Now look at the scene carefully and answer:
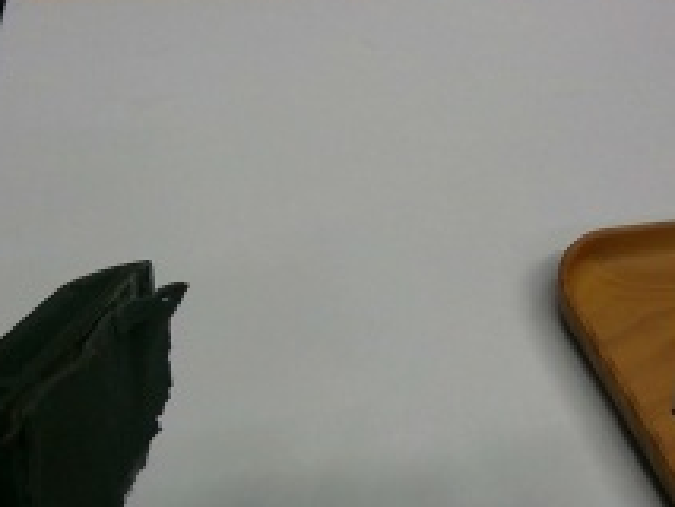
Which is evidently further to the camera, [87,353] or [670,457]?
[670,457]

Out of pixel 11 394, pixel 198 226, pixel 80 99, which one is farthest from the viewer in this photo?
pixel 80 99

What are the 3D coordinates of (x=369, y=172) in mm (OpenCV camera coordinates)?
(14, -34, 296)

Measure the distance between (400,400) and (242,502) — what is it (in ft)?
0.190

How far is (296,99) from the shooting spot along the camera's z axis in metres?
0.332

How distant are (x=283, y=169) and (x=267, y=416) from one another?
0.121 m

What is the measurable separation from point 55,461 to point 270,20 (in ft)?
1.153

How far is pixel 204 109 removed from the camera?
1.056 feet

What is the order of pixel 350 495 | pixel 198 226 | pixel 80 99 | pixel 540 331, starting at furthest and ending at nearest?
pixel 80 99, pixel 198 226, pixel 540 331, pixel 350 495

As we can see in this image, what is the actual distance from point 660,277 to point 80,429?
23.9 centimetres

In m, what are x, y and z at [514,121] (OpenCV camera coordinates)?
(0.086, -0.063, 0.333)

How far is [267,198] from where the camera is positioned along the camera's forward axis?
0.919 feet

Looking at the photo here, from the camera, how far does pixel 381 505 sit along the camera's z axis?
0.189 meters

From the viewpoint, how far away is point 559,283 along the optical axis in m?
0.239

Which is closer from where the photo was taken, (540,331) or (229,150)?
(540,331)

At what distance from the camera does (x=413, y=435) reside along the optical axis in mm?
205

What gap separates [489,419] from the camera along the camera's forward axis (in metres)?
0.212

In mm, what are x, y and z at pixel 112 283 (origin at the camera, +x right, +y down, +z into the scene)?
(-29, 4, 90)

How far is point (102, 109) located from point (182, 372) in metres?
0.154

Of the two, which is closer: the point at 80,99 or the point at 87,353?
the point at 87,353

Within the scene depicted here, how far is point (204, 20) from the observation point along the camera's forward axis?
15.07 inches

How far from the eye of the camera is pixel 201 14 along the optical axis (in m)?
0.387

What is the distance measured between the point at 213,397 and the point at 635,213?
7.59 inches
